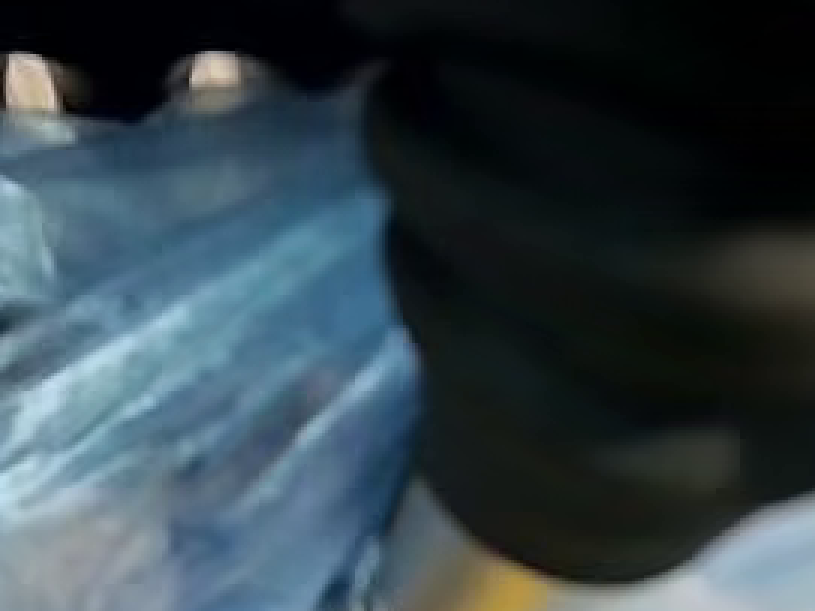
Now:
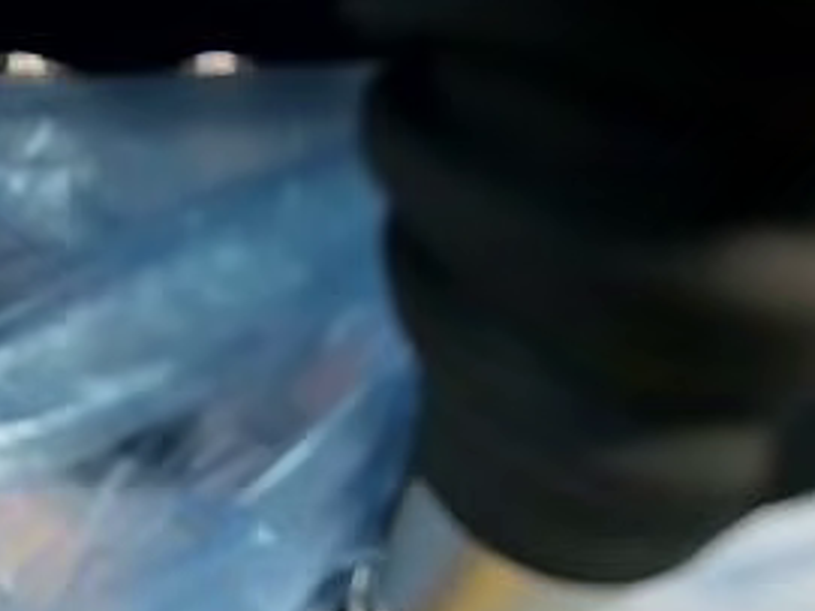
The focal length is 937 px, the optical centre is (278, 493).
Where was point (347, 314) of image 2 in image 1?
hidden
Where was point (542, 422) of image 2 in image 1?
on the gripper
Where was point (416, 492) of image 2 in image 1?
on the gripper
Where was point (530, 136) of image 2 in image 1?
on the gripper
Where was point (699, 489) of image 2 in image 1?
on the gripper
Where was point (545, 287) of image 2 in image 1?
on the gripper
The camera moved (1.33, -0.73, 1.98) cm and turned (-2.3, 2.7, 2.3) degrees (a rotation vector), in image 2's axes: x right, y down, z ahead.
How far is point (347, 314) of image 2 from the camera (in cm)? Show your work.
Match in image 1: hidden, so can't triangulate
Estimated depth: about 10.7 cm
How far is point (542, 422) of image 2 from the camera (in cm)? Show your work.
Match in image 1: it moves with the camera, so can't triangulate
Estimated depth: about 7.1 cm
